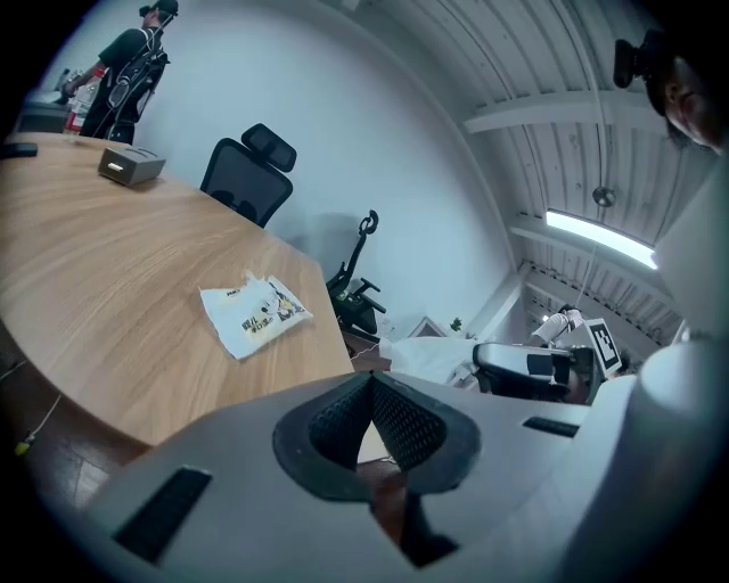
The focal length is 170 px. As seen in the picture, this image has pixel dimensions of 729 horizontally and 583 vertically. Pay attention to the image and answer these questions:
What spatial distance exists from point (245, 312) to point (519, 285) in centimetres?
439.9

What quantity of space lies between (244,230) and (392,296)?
1836 mm

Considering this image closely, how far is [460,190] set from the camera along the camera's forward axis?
1.808m

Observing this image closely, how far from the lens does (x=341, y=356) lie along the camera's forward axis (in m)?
0.329

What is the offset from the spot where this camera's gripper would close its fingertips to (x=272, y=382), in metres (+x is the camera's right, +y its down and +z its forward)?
(-0.125, 0.063, 0.072)

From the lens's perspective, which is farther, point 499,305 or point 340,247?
point 499,305

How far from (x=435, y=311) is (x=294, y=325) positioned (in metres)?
2.630

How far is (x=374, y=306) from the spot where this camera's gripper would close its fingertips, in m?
1.161

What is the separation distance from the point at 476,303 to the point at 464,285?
76.2cm

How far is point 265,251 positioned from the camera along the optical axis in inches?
20.27

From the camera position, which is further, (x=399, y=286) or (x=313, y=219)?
(x=399, y=286)

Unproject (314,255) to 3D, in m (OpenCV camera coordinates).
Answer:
(-0.498, -0.319, 1.596)

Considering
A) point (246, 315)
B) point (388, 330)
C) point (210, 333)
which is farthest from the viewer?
point (388, 330)

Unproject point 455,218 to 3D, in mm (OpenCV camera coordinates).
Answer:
(1131, -907, 1965)

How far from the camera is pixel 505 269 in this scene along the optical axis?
2.940m

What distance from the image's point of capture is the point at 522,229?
82.09 inches

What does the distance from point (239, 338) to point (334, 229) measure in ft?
4.966

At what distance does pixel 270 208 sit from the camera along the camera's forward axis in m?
0.955

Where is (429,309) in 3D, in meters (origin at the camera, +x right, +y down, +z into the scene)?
(0.976, 0.317, 2.542)

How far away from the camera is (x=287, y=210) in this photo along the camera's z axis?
52.53 inches

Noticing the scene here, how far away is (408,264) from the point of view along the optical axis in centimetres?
203.8

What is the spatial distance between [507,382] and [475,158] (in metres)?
2.454

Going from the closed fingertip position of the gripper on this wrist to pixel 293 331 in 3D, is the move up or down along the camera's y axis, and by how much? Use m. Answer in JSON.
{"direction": "down", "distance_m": 0.026}

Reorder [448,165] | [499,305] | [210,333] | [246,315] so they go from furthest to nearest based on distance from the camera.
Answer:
[499,305] → [448,165] → [246,315] → [210,333]

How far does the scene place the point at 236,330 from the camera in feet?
0.624

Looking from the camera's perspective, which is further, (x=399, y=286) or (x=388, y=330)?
(x=388, y=330)

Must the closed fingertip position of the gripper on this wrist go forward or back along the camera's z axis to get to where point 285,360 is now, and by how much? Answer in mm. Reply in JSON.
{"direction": "forward", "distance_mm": 116}
